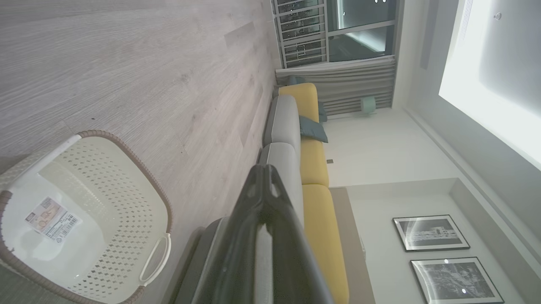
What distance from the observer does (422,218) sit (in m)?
2.51

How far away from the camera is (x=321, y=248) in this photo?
1737mm

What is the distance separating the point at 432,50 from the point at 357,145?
210.2 centimetres

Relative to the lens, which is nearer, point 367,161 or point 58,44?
point 58,44

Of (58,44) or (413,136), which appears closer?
(58,44)

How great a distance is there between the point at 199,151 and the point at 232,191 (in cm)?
42.2

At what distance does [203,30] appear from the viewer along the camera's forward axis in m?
1.15

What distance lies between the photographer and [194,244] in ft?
2.72

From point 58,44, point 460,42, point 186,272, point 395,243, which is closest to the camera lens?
point 58,44

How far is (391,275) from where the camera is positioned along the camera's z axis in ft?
6.74

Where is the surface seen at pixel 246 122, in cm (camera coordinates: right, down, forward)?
(-18.6, -19.3, 176.7)

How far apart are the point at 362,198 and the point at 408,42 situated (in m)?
3.02

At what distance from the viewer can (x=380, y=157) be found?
122.09 inches

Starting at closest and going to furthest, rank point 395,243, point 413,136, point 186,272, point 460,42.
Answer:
point 186,272
point 395,243
point 460,42
point 413,136

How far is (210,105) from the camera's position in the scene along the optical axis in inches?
44.17

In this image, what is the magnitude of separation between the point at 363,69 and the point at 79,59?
435.8 centimetres

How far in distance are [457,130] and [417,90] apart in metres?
1.23

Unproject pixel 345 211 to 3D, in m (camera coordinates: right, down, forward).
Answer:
(0.917, 0.793, 2.434)

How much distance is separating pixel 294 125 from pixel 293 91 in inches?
43.23

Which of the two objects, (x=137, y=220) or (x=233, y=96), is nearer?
(x=137, y=220)

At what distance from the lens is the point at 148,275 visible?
41.5 centimetres

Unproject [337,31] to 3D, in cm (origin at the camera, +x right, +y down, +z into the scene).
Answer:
(139.6, -227.6, 408.5)

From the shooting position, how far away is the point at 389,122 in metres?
3.88
